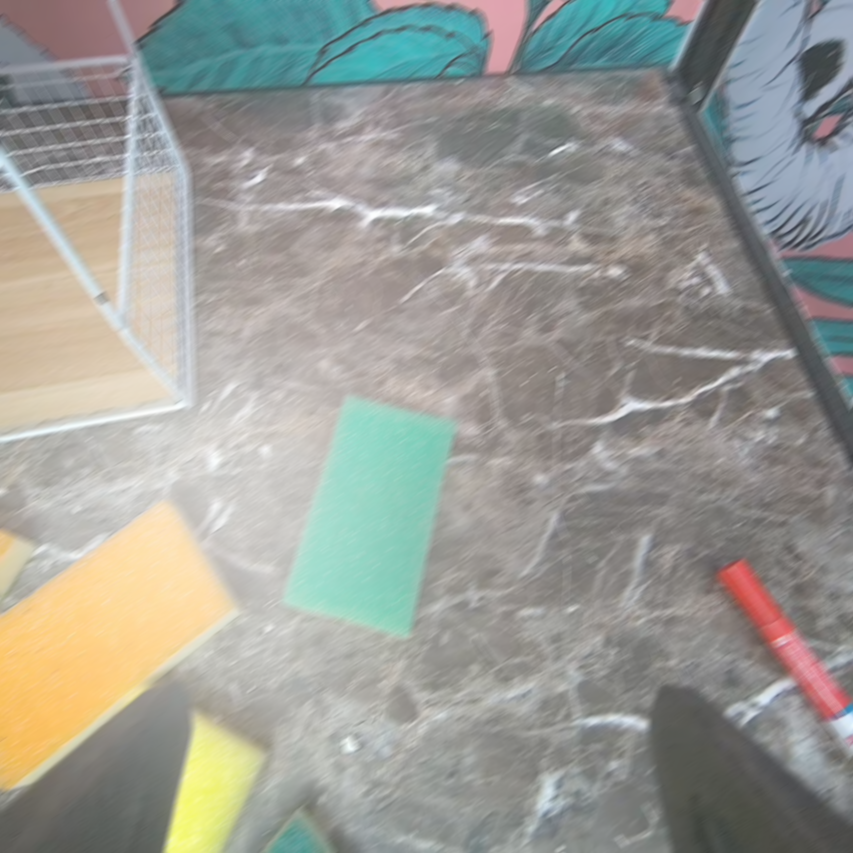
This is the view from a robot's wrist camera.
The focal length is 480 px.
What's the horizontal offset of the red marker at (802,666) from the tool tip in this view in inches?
Right by 7.8 in.
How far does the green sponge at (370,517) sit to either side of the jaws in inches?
Left by 0.9 in.
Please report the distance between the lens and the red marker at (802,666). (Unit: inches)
9.5 in.
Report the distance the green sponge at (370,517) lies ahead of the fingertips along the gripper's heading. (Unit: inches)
6.1 in.
